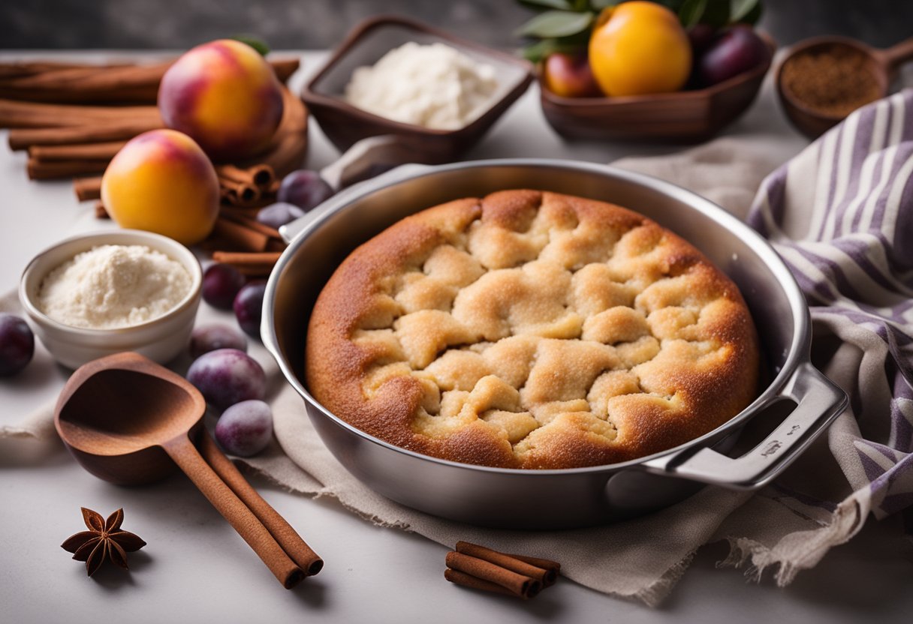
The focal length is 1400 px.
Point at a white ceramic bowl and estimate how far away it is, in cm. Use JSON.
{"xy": [118, 340], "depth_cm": 67.2}
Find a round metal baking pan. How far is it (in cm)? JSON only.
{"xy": [576, 483], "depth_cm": 56.2}
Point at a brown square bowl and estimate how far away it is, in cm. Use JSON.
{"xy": [656, 112], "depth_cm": 84.5}
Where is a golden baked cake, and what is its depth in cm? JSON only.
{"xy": [532, 333], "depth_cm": 64.0}
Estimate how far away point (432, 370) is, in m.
0.625
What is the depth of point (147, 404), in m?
0.647
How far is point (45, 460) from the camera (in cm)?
65.2
